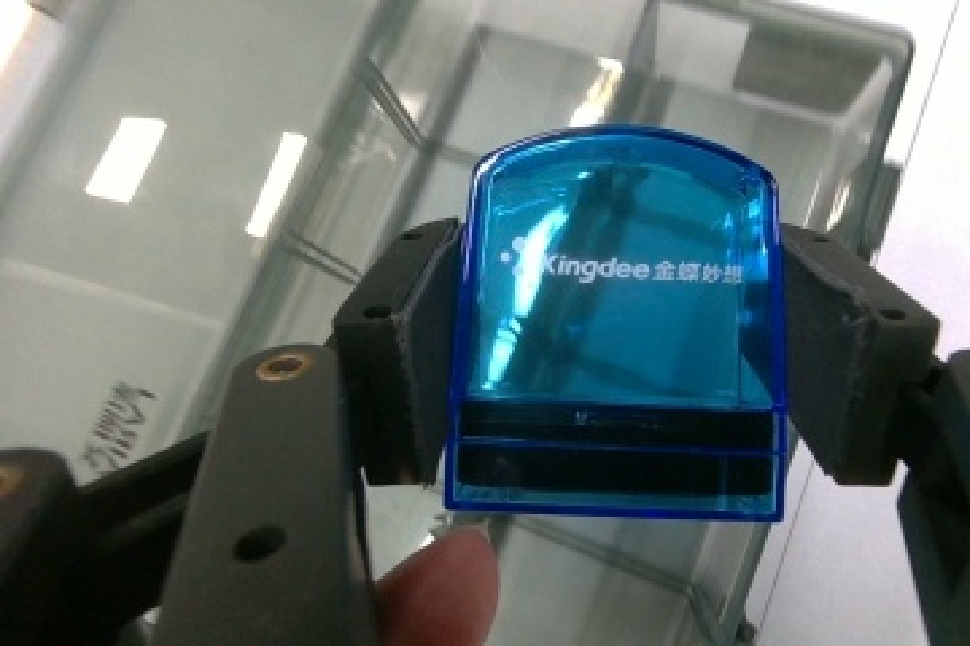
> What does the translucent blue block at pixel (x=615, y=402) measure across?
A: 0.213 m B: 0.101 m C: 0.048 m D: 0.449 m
C
